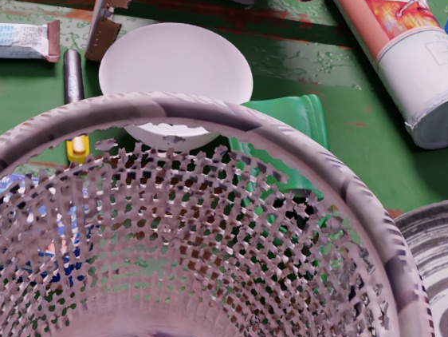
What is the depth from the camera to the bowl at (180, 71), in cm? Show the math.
Edge pixels: (99, 87), (253, 87)
Real size across the line of sight ≈ 12.2 cm
Size in pixels = 253 − 99 = 154 px
Focal length ≈ 730 px
Distance from the camera = focal length × real size / size in pixels = 730 × 12.2 / 154 = 57.8 cm
